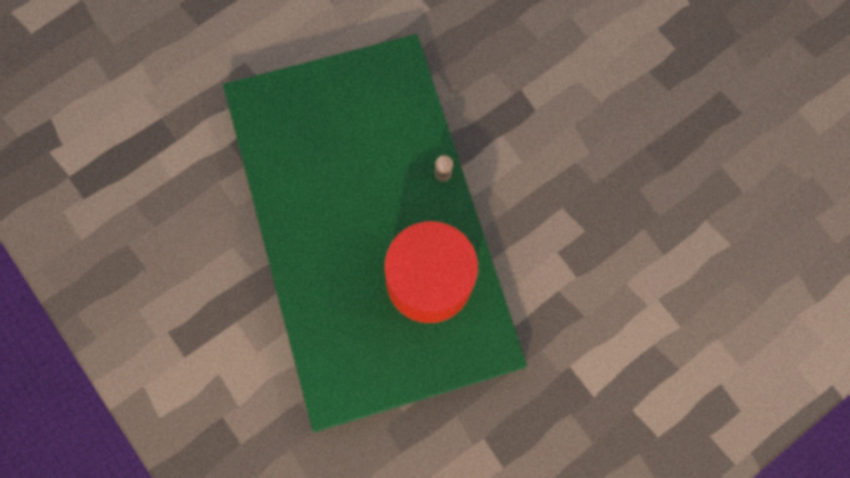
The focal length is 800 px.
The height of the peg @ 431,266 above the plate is 3 centimeters.
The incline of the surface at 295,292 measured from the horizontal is 0 degrees.
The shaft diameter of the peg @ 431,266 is 4 centimeters.
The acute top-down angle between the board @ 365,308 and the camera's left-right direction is 73 degrees.
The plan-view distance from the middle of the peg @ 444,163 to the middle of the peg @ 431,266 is 6 centimeters.
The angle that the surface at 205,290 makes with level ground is 0 degrees.
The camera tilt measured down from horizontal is 75 degrees.
